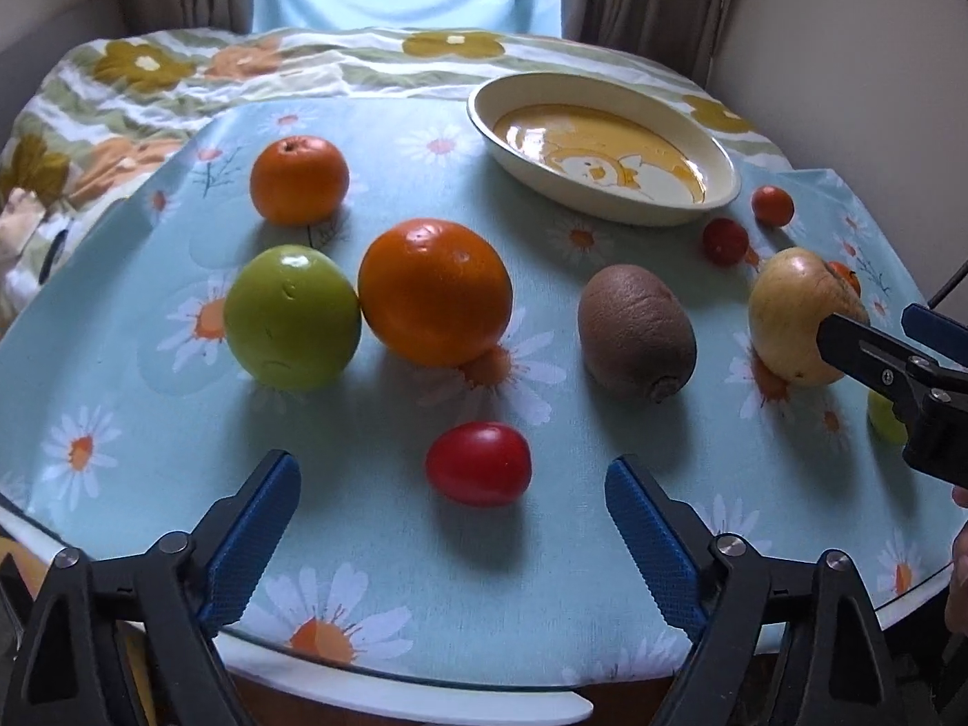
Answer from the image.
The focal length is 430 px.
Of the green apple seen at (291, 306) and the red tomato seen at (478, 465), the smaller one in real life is the red tomato.
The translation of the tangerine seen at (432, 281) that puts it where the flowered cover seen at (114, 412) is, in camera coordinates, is 15.4 centimeters left, 5.4 centimeters down and 1.1 centimeters forward.
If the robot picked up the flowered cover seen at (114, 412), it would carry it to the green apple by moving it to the right in the frame.
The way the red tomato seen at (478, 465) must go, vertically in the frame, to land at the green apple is up.
